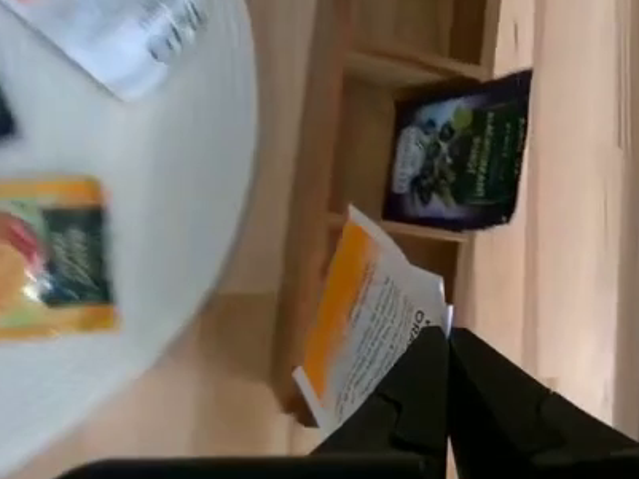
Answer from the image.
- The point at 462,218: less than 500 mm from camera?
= Yes.
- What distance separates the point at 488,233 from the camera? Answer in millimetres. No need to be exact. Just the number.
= 284
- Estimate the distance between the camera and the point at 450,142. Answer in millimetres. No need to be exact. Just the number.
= 229
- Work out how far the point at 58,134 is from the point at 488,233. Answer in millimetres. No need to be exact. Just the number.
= 214
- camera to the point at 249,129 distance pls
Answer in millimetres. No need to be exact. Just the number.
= 257
